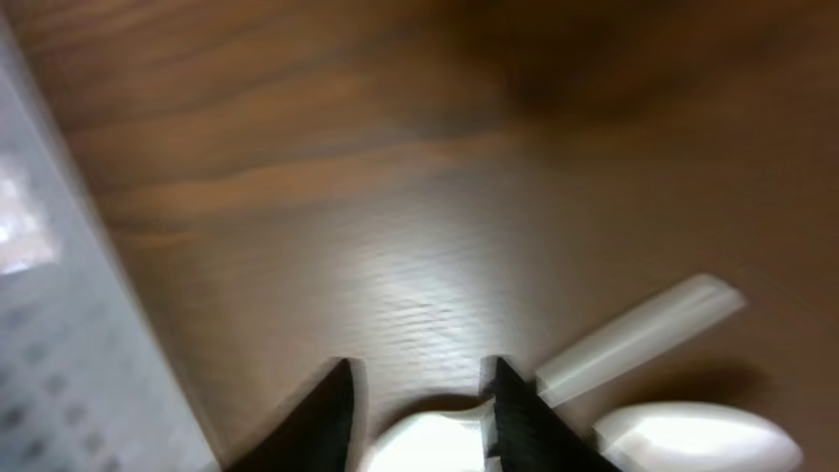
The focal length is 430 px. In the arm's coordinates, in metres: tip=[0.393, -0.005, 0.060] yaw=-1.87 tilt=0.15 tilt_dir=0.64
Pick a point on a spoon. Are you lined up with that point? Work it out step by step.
Spoon: pixel (674, 437)
Spot straight below the gripper: (440, 264)
Gap right in the picture ≈ 0.099 m
Gap up in the picture ≈ -0.072 m
Picture right, in the arm's axes = (cos(yaw), sin(yaw)) = (cos(-1.87), sin(-1.87)) = (-0.295, -0.956)
Picture up, in the arm's axes = (-sin(yaw), cos(yaw)) = (0.956, -0.295)
Move = gap right × picture right + gap up × picture up = 0.099 × (-0.295, -0.956) + (-0.072) × (0.956, -0.295) = (-0.098, -0.073) m
Goal = tip + move = (0.393, -0.005) + (-0.098, -0.073) = (0.295, -0.078) m
Length of the move = √((-0.098)² + (-0.073)²) = 0.122 m
Lined up (within 0.02 m)? 0.122 ≥ 0.02, so no
